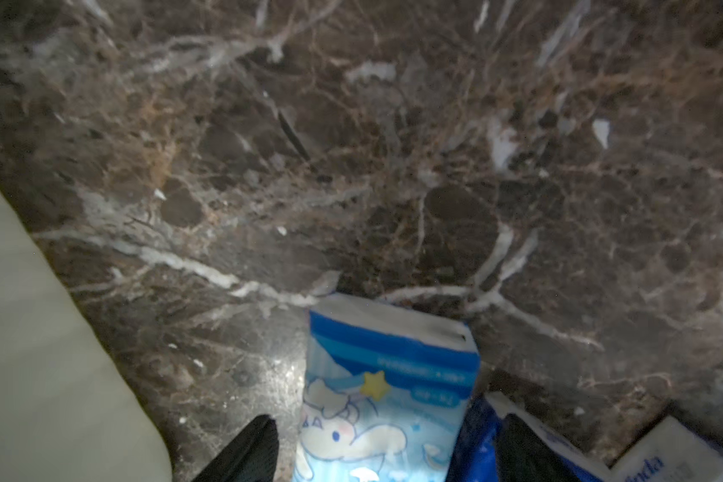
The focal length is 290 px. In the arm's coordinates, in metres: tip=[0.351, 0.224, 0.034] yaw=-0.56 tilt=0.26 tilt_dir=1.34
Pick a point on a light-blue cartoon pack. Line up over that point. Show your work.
Light-blue cartoon pack: pixel (383, 397)
Where the gripper would land: (383, 426)
Offset right in the image ≈ 0.000 m
Offset up in the image ≈ 0.013 m
Image right, in the arm's axes = (cos(yaw), sin(yaw)) = (cos(-0.56), sin(-0.56)) = (0.847, -0.531)
Image up, in the arm's axes = (-sin(yaw), cos(yaw)) = (0.531, 0.847)
Move = offset right × image right + offset up × image up = 0.000 × (0.847, -0.531) + 0.013 × (0.531, 0.847) = (0.007, 0.011) m
Goal = tip + move = (0.351, 0.224) + (0.007, 0.011) = (0.358, 0.235) m
Distance to move = √(0.007² + 0.011²) = 0.013 m
Lined up before the move (within 0.02 m)? 0.013 < 0.02, so yes
